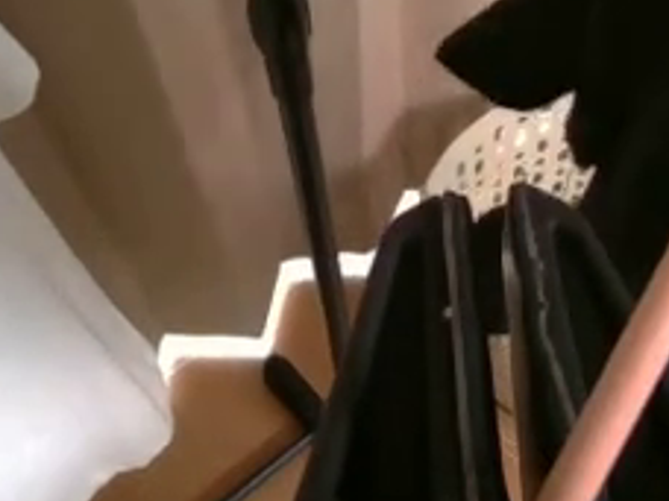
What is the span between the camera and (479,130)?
112.4 cm

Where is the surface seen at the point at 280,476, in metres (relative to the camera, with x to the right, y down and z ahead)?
(-0.066, 0.289, 1.232)

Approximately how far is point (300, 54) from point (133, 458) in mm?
486

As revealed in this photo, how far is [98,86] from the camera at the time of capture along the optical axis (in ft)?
2.817

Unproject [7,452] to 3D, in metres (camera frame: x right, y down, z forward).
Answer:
(-0.242, 0.152, 0.736)

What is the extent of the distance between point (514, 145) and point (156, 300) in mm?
470

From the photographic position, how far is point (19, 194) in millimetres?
668

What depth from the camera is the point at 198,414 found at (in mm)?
1297

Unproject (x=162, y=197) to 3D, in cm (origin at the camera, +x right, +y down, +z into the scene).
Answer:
(-17.2, -5.4, 100.2)

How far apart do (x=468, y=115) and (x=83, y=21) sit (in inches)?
25.51

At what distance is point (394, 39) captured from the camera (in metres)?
1.107

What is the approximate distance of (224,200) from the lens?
105.1 cm

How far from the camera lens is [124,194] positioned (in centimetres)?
99.2

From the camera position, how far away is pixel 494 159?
1149 mm

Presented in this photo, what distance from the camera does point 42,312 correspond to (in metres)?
0.711

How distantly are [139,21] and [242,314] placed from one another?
1.737 feet
